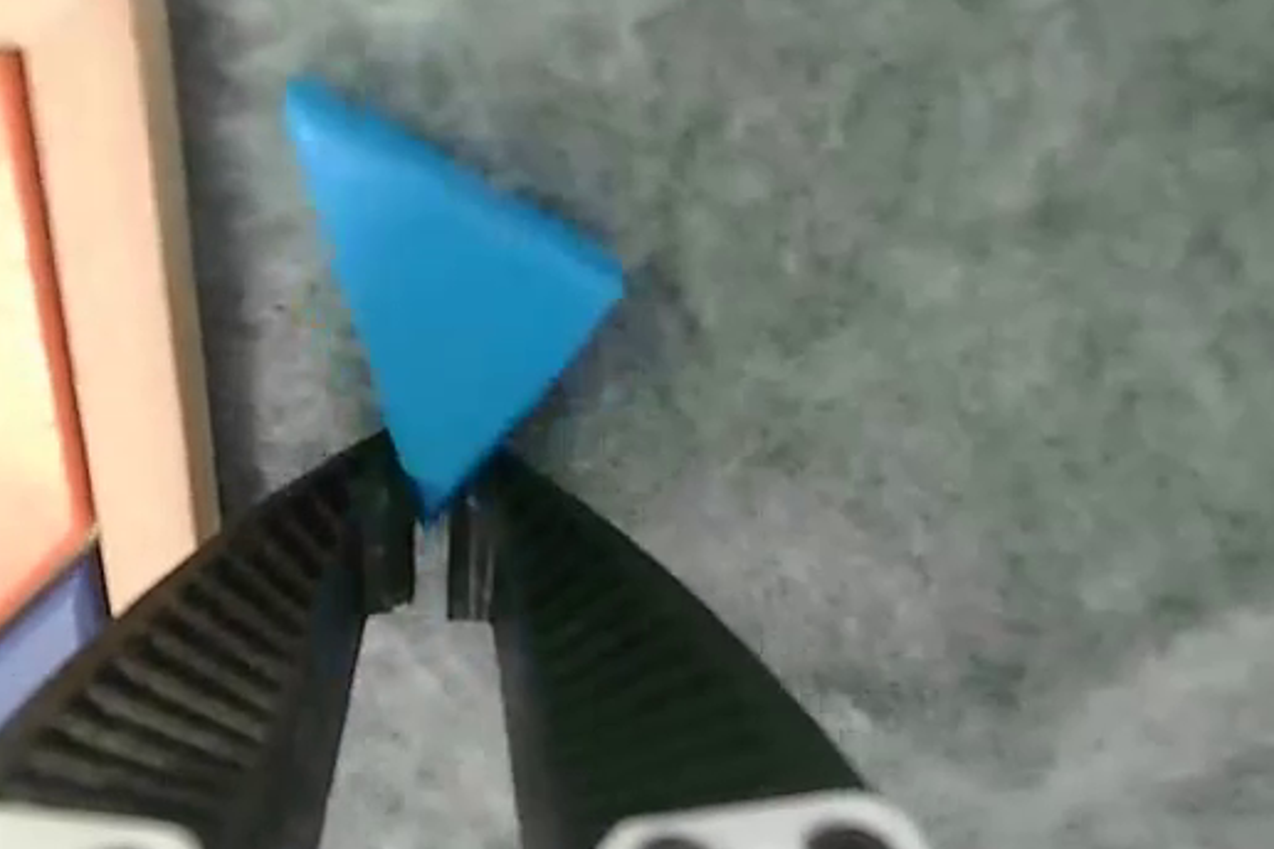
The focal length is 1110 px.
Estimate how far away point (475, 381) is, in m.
0.107
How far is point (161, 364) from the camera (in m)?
0.107
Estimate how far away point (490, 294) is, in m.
0.104
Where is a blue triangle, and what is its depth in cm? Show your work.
Pixel: (448, 302)
Opposite edges: (347, 304), (568, 226)
Span in pixels = √((568 - 347)² + (304 - 226)²) = 234 px
Actual span ≈ 2.2 cm
Depth = focal length · actual span / span in pixels = 1110 · 2.2 / 234 = 10.4 cm
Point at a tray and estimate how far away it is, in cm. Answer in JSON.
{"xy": [151, 201], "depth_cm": 10.0}
